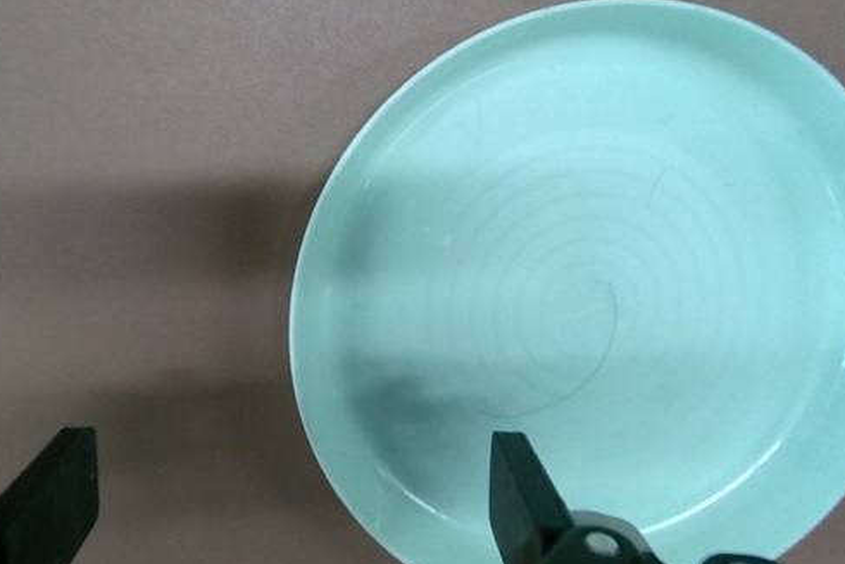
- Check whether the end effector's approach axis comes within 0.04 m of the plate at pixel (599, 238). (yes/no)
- No.
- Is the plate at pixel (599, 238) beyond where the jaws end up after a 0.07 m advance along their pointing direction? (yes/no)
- No.
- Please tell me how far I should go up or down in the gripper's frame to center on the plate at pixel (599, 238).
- Up: 0.045 m.
